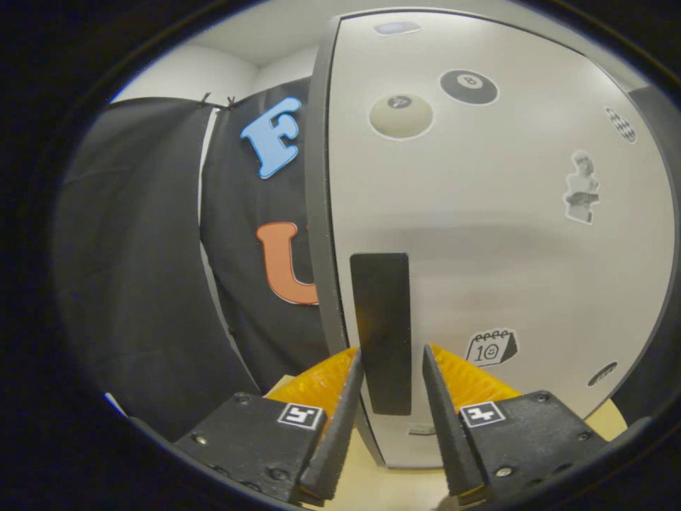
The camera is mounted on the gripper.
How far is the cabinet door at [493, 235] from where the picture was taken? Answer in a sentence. Measured from the camera, the cabinet door at [493, 235] is 122 millimetres away.
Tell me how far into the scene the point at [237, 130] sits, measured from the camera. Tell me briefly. The depth of the point at [237, 130] is 829 millimetres.
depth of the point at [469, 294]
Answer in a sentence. In camera coordinates, the point at [469, 294] has a depth of 135 millimetres.
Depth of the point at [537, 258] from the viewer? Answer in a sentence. Seen from the camera, the point at [537, 258] lies at a depth of 112 millimetres.
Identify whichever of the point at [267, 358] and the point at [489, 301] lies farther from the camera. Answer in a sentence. Between the point at [267, 358] and the point at [489, 301], the object deeper in the scene is the point at [267, 358].
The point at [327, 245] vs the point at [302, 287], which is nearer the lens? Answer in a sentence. Measured from the camera, the closer of the point at [327, 245] and the point at [302, 287] is the point at [327, 245].
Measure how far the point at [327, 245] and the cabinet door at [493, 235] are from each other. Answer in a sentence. A straight line from the point at [327, 245] to the cabinet door at [493, 235] would be 111 millimetres long.
